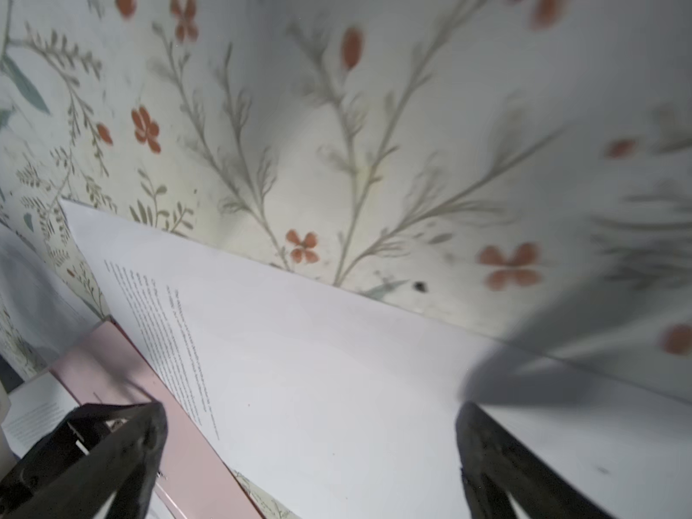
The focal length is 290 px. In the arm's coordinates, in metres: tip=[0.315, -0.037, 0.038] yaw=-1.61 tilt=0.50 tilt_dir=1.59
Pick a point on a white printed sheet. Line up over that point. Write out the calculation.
White printed sheet: pixel (339, 382)
Spot straight below the gripper: (346, 351)
Offset right in the image ~ -0.002 m
Offset up in the image ~ -0.019 m
Image right, in the arm's axes = (cos(yaw), sin(yaw)) = (cos(-1.61), sin(-1.61)) = (-0.039, -0.999)
Image up, in the arm's axes = (-sin(yaw), cos(yaw)) = (0.999, -0.039)
Move = offset right * image right + offset up * image up = -0.002 * (-0.039, -0.999) + (-0.019) * (0.999, -0.039) = (-0.019, 0.003) m
Goal = tip + move = (0.315, -0.037) + (-0.019, 0.003) = (0.296, -0.034) m
Distance to move = sqrt((-0.019)**2 + 0.003**2) = 0.019 m
Lined up before moving (within 0.02 m)? 0.019 < 0.02, so yes
